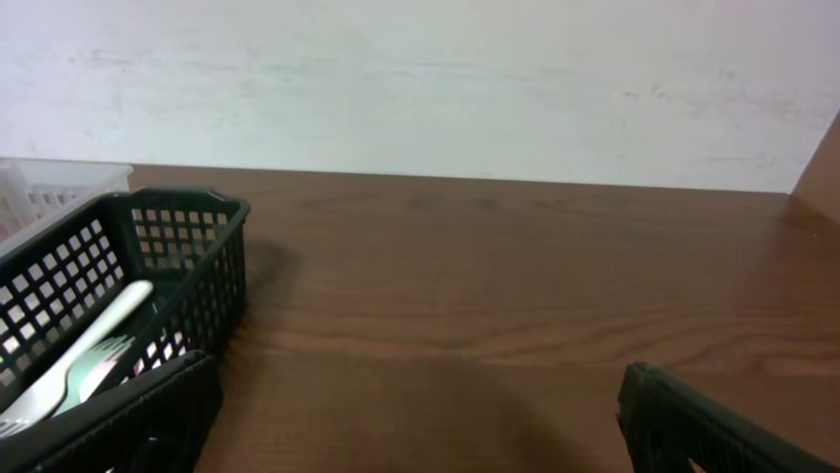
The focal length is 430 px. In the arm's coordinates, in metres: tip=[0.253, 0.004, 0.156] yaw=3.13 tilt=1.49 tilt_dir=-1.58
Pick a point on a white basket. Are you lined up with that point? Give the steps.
White basket: at (45, 185)
Going straight down, the gripper lands: below the picture
Gap right in the picture ≈ -0.338 m
Gap up in the picture ≈ 0.287 m
Picture right, in the arm's axes = (cos(yaw), sin(yaw)) = (cos(3.13), sin(3.13)) = (-1.000, 0.012)
Picture up, in the arm's axes = (-sin(yaw), cos(yaw)) = (-0.012, -1.000)
Move = gap right * picture right + gap up * picture up = -0.338 * (-1.000, 0.012) + 0.287 * (-0.012, -1.000) = (0.335, -0.291) m
Goal = tip + move = (0.253, 0.004) + (0.335, -0.291) = (0.588, -0.287) m
Distance to move = sqrt(0.335^2 + (-0.291)^2) = 0.444 m
Lined up (within 0.02 m)? 0.444 >= 0.02, so no
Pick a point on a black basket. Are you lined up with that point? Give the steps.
Black basket: at (159, 235)
Going straight down, the gripper lands: below the picture
Gap right in the picture ≈ -0.226 m
Gap up in the picture ≈ 0.254 m
Picture right, in the arm's axes = (cos(yaw), sin(yaw)) = (cos(3.13), sin(3.13)) = (-1.000, 0.012)
Picture up, in the arm's axes = (-sin(yaw), cos(yaw)) = (-0.012, -1.000)
Move = gap right * picture right + gap up * picture up = -0.226 * (-1.000, 0.012) + 0.254 * (-0.012, -1.000) = (0.223, -0.257) m
Goal = tip + move = (0.253, 0.004) + (0.223, -0.257) = (0.476, -0.253) m
Distance to move = sqrt(0.223^2 + (-0.257)^2) = 0.340 m
Lined up (within 0.02 m)? 0.340 >= 0.02, so no
